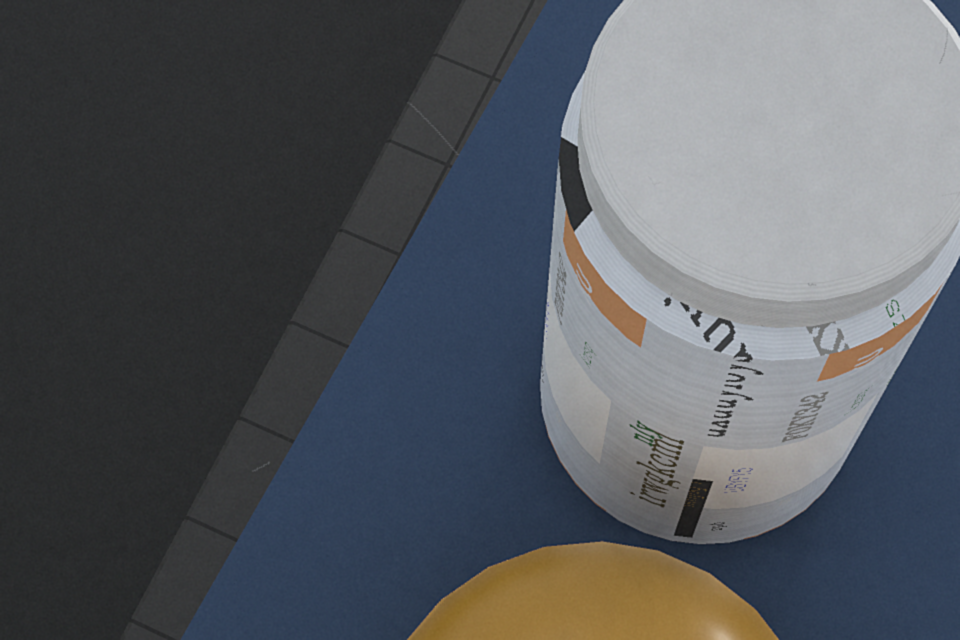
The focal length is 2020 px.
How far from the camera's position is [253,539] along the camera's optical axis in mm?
424

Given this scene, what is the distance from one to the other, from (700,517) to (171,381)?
1087mm

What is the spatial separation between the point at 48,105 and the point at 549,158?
1.138m

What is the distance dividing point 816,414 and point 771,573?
85 millimetres

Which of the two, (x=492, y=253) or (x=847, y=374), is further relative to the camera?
(x=492, y=253)

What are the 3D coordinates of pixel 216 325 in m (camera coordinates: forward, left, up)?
(1.468, 0.192, -0.004)

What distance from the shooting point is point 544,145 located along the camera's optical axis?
17.98 inches

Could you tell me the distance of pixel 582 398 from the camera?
1.230ft

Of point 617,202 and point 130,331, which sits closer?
point 617,202

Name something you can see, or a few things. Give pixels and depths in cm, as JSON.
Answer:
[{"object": "jar", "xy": [744, 250], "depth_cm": 29.9}]

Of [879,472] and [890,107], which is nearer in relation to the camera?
[890,107]

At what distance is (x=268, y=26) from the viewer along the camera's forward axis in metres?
1.557

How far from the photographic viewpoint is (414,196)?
2.700ft

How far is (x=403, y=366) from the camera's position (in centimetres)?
43.8

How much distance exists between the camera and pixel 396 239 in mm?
816

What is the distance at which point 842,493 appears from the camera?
0.427 metres

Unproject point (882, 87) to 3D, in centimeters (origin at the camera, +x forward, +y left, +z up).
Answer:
(30.8, -6.2, 3.6)

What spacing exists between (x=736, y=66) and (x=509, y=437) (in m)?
0.142
